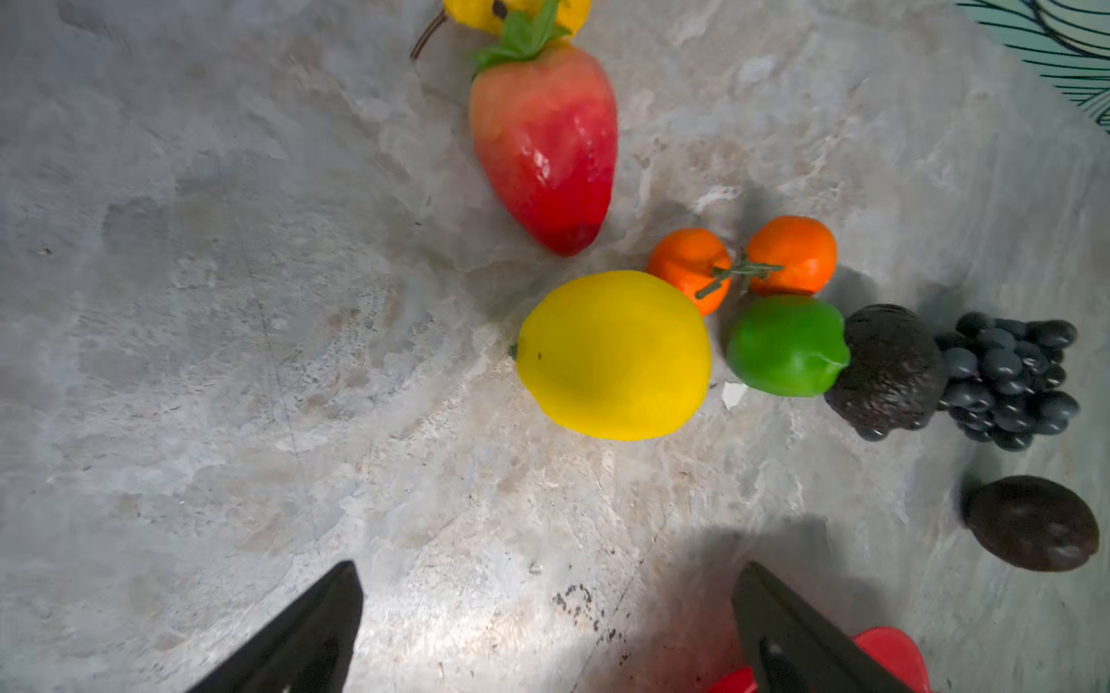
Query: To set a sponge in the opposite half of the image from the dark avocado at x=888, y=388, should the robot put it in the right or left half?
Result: Left
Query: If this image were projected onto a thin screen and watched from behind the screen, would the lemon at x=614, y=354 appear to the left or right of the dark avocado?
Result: Right
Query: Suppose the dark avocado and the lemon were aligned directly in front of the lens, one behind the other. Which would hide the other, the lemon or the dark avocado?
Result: The lemon
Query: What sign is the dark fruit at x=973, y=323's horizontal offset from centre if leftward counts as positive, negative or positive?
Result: Negative
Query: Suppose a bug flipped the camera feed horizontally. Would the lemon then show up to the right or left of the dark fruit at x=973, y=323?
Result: Right
